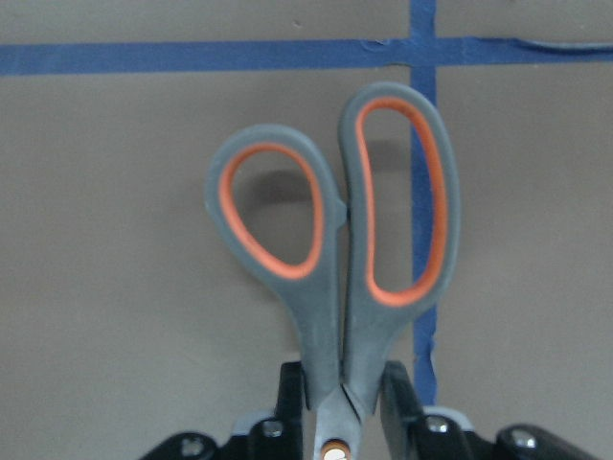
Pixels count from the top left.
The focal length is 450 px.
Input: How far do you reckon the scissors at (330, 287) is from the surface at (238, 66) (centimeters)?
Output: 8.4 centimeters.
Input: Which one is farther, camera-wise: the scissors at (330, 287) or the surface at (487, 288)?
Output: The surface at (487, 288).
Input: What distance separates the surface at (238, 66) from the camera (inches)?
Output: 6.2 inches.
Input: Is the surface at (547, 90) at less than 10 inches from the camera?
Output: Yep.
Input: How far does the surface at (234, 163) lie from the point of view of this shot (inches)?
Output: 5.5 inches.
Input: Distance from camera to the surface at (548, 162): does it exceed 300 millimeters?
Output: Nope.
